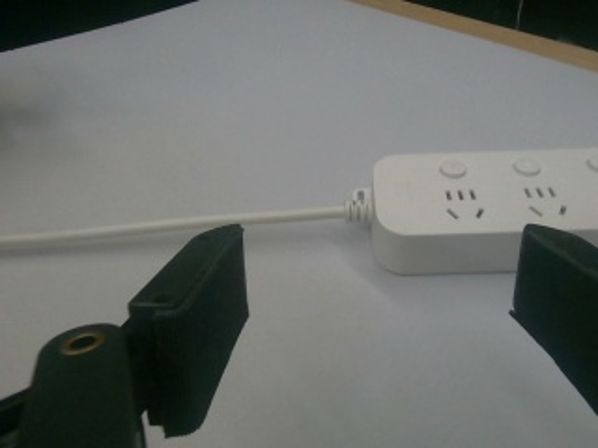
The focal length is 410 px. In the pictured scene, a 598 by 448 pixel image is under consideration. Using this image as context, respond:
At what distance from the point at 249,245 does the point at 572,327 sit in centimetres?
18.5

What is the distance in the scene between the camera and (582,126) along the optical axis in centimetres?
29.3

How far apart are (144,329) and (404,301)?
0.155 metres

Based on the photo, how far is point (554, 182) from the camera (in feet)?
0.681

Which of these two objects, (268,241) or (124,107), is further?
(124,107)

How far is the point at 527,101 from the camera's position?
12.78 inches

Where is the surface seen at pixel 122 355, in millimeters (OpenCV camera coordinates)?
(-26, 20, 63)

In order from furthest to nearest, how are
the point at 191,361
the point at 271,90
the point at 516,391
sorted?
the point at 271,90 > the point at 516,391 > the point at 191,361

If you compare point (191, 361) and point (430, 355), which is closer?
point (191, 361)

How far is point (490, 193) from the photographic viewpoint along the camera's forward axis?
0.206 meters

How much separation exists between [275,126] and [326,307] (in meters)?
0.179

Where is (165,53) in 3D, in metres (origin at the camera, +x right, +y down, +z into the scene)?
(-0.146, -0.189, 0.462)

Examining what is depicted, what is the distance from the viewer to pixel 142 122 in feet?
1.169

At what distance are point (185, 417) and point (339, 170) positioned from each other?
0.227 metres

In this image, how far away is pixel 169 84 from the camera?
405 millimetres

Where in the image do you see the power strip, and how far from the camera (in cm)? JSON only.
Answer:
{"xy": [559, 208], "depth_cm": 19.3}

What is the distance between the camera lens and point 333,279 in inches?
8.53

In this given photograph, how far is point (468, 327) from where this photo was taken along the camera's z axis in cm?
18.8
